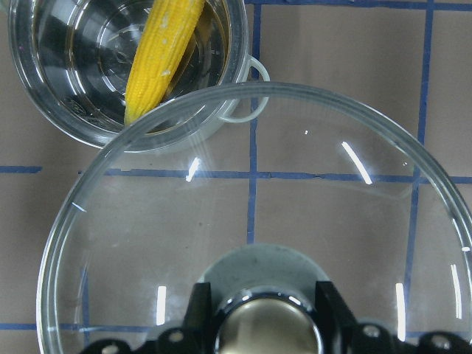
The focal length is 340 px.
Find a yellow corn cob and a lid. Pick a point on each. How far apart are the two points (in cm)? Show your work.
Yellow corn cob: pixel (172, 18), depth ≈ 37.1 cm
Lid: pixel (321, 178), depth ≈ 49.0 cm
Gap across the image ≈ 25.8 cm
Depth gap = 49.0 − 37.1 = 11.9 cm
Total distance = √(gap across the image² + depth gap²) = √(25.8² + 11.9²) = 28.4 cm
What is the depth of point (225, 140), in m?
0.48
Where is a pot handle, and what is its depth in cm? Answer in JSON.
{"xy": [254, 63], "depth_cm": 36.1}
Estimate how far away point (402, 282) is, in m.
0.51
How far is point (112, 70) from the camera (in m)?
0.44
